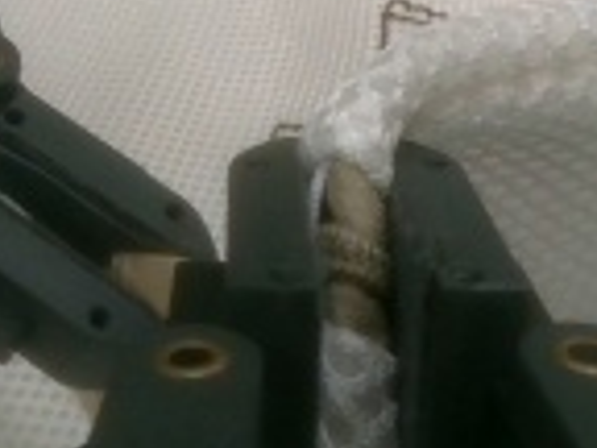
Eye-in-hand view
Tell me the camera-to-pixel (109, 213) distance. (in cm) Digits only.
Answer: 14.7
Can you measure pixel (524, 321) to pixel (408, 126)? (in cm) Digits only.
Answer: 4.6
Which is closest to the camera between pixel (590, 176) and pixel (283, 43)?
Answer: pixel (590, 176)
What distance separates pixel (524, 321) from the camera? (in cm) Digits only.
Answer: 7.6
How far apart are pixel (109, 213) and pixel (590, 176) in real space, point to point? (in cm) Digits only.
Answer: 8.2
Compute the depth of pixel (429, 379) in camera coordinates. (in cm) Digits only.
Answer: 7.7
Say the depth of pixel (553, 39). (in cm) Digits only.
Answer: 12.3
